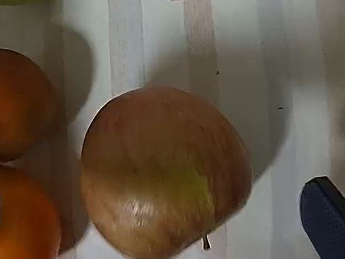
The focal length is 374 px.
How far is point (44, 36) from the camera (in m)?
0.197
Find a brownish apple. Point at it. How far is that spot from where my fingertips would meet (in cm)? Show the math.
Where the fingertips would meet: pixel (152, 177), depth ≈ 12.9 cm
Brownish apple: pixel (165, 171), depth ≈ 11.4 cm
Ahead = object depth − fingertip depth = 11.4 − 12.9 = -1.5 cm
Right of the fingertips ≈ 0.4 cm
Down from the fingertips ≈ -0.6 cm
Straight-line distance = √(ahead² + right² + down²) = √((-1.5)² + 0.4² + (-0.6)²) = 1.7 cm
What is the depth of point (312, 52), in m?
0.158
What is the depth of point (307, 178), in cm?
15.3
